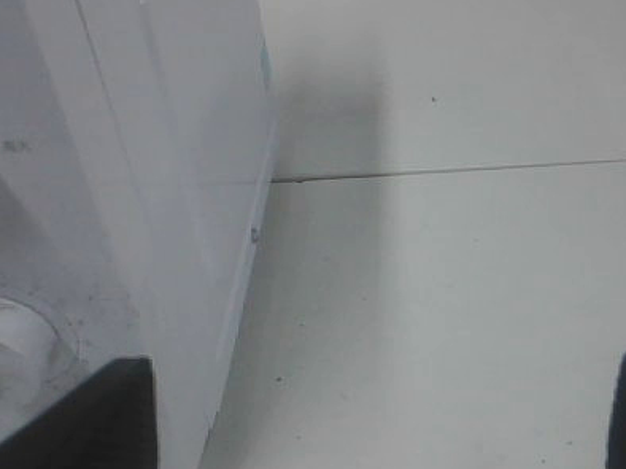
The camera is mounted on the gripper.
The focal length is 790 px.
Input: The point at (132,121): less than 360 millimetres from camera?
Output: Yes
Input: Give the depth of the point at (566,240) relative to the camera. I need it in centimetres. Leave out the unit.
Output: 46.0
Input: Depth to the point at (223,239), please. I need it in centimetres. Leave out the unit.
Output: 38.9
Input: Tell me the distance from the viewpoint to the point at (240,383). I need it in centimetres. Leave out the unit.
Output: 40.0
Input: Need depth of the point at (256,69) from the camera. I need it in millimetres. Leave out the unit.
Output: 497
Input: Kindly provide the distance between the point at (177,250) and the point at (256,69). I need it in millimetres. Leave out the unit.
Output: 211
